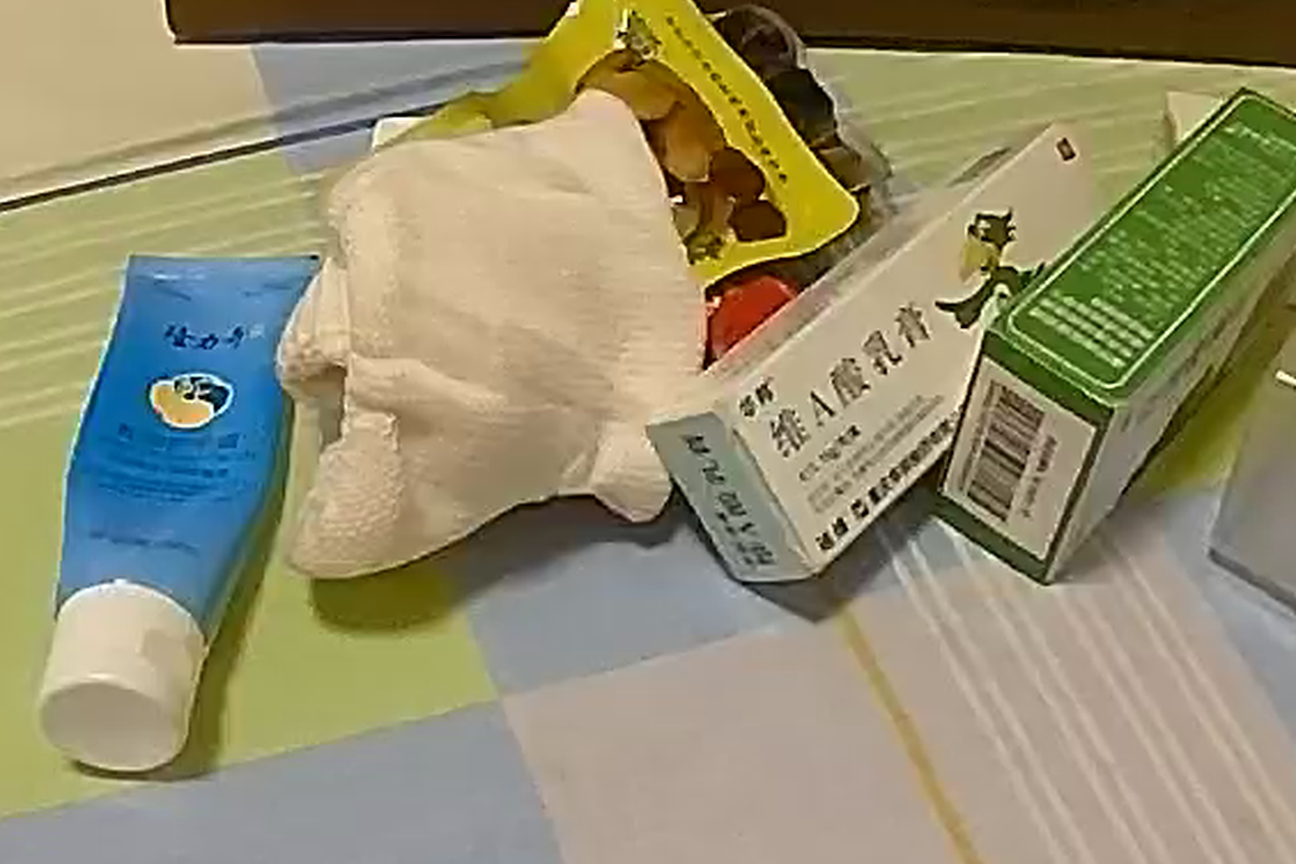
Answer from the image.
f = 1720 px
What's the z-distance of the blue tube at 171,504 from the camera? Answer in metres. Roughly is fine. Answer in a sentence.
The blue tube at 171,504 appears at a camera distance of 0.32 metres.

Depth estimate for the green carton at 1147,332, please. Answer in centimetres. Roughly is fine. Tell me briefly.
The depth of the green carton at 1147,332 is 31 centimetres.

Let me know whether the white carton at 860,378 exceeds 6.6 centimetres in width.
no

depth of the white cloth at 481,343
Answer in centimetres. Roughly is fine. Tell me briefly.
The white cloth at 481,343 sits 31 centimetres from the camera.

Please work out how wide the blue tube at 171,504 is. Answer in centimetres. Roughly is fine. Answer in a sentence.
The breadth of the blue tube at 171,504 is about 4 centimetres.

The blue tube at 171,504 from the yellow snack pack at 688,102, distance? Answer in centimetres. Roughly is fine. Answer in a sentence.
The vector from the blue tube at 171,504 to the yellow snack pack at 688,102 has a length of 14 centimetres.

